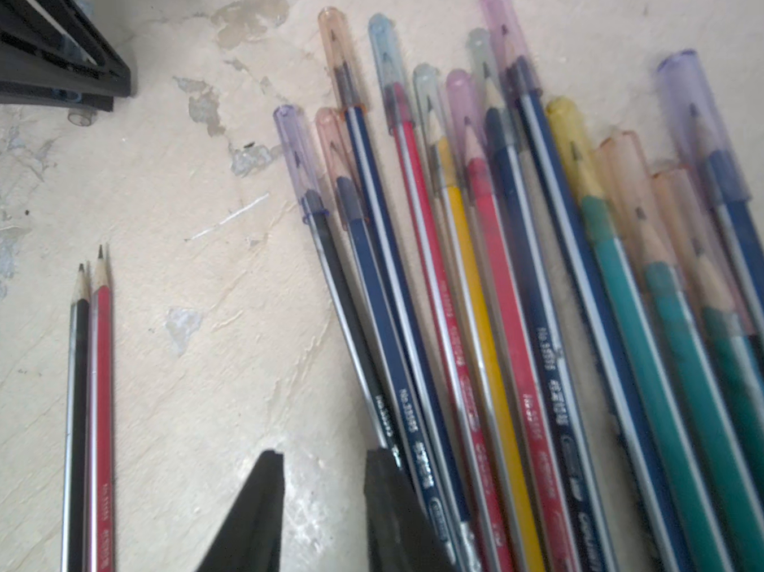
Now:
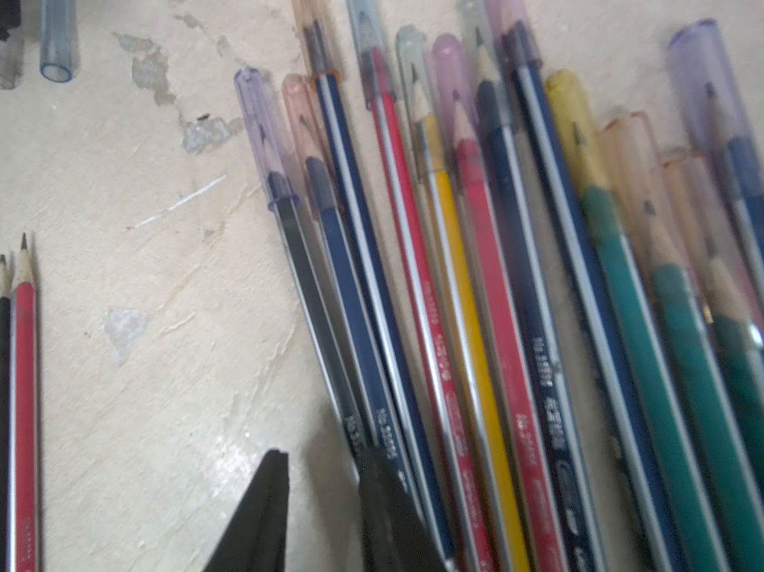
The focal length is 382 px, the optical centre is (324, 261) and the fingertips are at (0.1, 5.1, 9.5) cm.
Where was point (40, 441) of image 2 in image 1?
[113, 421]
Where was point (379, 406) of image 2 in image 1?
[402, 387]
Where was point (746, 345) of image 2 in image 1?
[731, 332]
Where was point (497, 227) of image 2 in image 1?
[504, 233]
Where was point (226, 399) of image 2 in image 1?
[269, 385]
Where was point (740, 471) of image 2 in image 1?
[729, 447]
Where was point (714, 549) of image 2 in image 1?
[706, 515]
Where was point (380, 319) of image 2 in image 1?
[402, 314]
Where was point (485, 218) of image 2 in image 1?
[493, 225]
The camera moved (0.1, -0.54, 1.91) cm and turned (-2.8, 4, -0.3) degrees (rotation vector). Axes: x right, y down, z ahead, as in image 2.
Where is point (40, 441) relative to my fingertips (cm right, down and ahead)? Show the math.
In image 1: (113, 421)
Lens distortion: small
Corrected for the turn = (113, 421) rotated by (2.8, -4, 0.3) degrees = (81, 404)
Disparity in x = 81 - 40 = 41 px
Pixels from centre = 81 - 324 = -243 px
Depth = (focal length * move right - pixels from centre * move ahead) / disparity = (382 * 0.1 - (-243) * 1.91) / 41 = (38.2 - (-464.13)) / 41 = 502.33 / 41 = 12.3 cm
Right of the camera: about -9.2 cm
Down from the camera: about 5.4 cm
Offset = (right, down, depth) - fingertips = (-9.2, 5.4, 12.3) - (0.1, 5.1, 9.5) = (-9.3, 0.3, 2.8) cm
Between the fingers? no
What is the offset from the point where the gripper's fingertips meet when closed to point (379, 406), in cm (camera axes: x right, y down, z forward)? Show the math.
In image 1: (402, 387)
Lens distortion: small
Corrected for the turn = (402, 387) rotated by (2.8, -4, 0.3) degrees = (373, 366)
Disparity in y = 366 - 406 = -40 px
Pixels from centre = 366 - 261 = 105 px
Depth = (focal length * move down - pixels from centre * move ahead) / disparity = (382 * (-0.54) - 105 * 1.91) / (-40) = (-206.28 - 200.55) / (-40) = -406.83 / (-40) = 10.2 cm
Right of the camera: about 1.5 cm
Down from the camera: about 3.6 cm
Offset = (right, down, depth) - fingertips = (1.5, 3.6, 10.2) - (0.1, 5.1, 9.5) = (1.4, -1.5, 0.7) cm
Between the fingers? maybe
